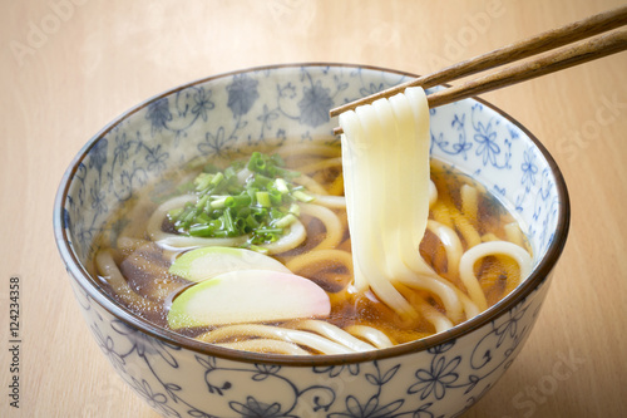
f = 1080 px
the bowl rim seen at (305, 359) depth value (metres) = 0.354
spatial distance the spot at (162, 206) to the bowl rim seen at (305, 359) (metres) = 0.173
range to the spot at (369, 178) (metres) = 0.457
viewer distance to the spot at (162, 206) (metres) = 0.506
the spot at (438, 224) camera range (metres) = 0.495
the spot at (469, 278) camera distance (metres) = 0.458
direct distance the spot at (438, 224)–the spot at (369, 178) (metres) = 0.055
